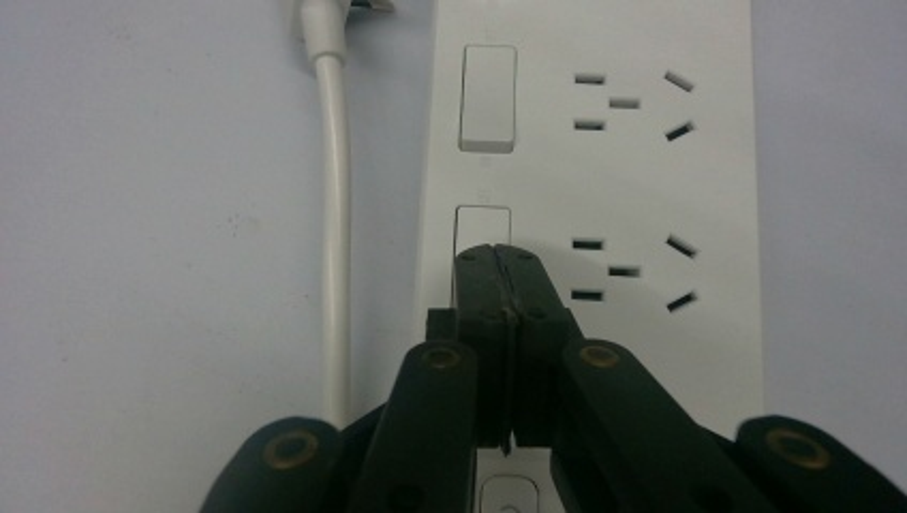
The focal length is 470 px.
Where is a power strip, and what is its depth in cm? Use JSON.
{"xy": [591, 165], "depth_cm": 11.7}
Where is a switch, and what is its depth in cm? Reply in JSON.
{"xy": [488, 60], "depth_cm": 12.2}
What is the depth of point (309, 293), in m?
0.140
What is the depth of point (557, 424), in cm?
7.5
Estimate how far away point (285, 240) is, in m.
0.143
